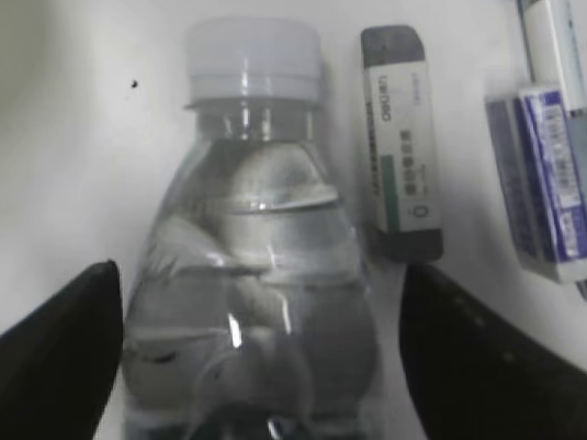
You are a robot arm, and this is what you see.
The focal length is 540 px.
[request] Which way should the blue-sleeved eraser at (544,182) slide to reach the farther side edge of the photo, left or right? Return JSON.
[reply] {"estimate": "left"}
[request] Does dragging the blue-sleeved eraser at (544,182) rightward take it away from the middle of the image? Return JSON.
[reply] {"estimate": "yes"}
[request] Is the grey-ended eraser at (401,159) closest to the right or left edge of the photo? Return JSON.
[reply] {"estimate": "right"}
